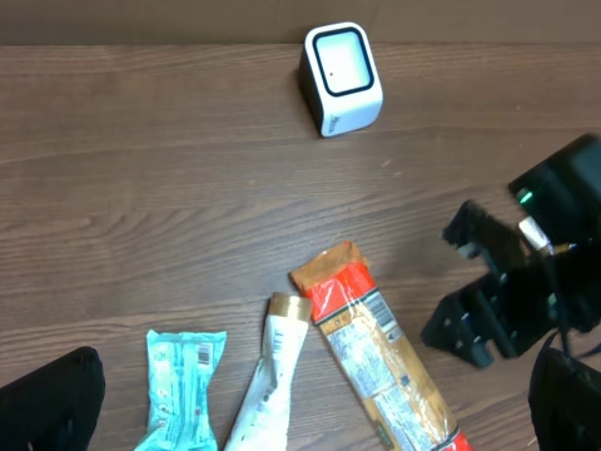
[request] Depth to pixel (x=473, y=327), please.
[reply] It's about 0.348 m away.
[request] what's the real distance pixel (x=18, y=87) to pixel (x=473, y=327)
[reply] 0.615 m
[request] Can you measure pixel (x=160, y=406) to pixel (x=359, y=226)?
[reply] Somewhere around 0.318 m.
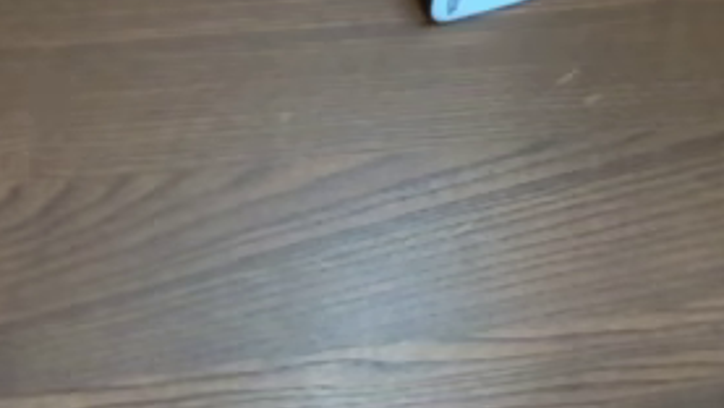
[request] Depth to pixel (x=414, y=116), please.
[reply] It's about 0.554 m away.
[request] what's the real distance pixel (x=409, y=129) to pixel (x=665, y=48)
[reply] 0.201 m
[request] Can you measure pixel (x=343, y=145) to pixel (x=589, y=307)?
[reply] Somewhere around 0.186 m.
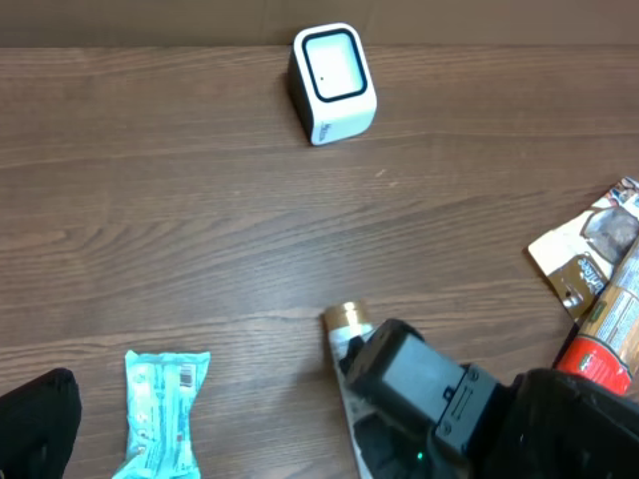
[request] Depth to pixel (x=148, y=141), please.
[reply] It's about 0.532 m away.
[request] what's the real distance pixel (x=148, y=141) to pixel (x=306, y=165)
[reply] 0.203 m
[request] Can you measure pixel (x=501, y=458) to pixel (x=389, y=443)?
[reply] Somewhere around 0.138 m.
